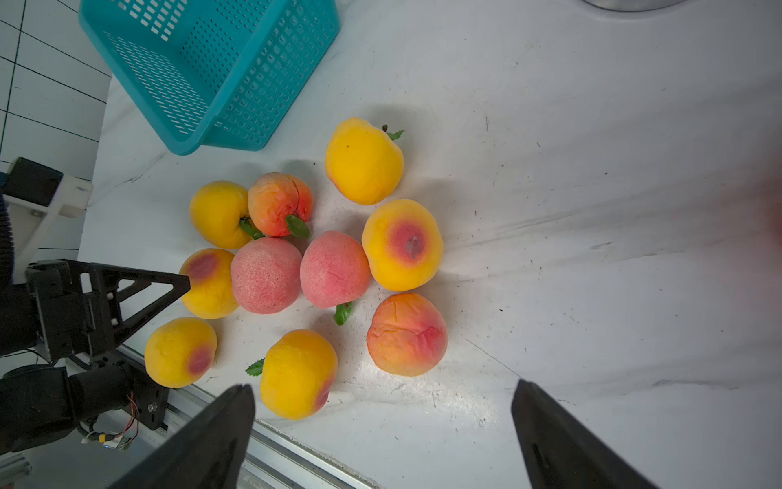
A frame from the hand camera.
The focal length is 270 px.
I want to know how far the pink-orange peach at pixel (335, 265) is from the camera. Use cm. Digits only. 25.3
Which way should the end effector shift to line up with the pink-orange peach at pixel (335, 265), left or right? left
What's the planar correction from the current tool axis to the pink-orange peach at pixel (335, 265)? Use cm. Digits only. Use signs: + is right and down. -4.4, 4.2
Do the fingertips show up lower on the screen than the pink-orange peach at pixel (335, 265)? yes
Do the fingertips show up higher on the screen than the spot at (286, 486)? yes
